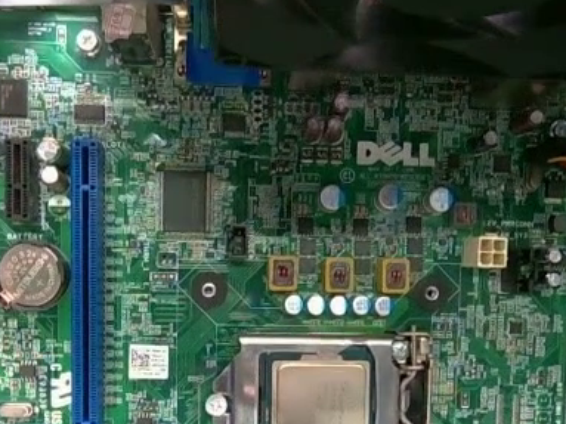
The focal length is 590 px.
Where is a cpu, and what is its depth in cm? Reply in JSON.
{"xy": [321, 405], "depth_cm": 19.3}
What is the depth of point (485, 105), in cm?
19.6
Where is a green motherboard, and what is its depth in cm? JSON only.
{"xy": [201, 114], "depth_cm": 19.1}
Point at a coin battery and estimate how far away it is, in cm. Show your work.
Pixel: (30, 272)
Edges: (31, 240), (31, 309)
Span in the image = 309 - 240 = 69 px
Actual span ≈ 2.2 cm
Depth = focal length × actual span / span in the image = 590 × 2.2 / 69 = 18.8 cm
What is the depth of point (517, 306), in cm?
20.2
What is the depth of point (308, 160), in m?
0.19
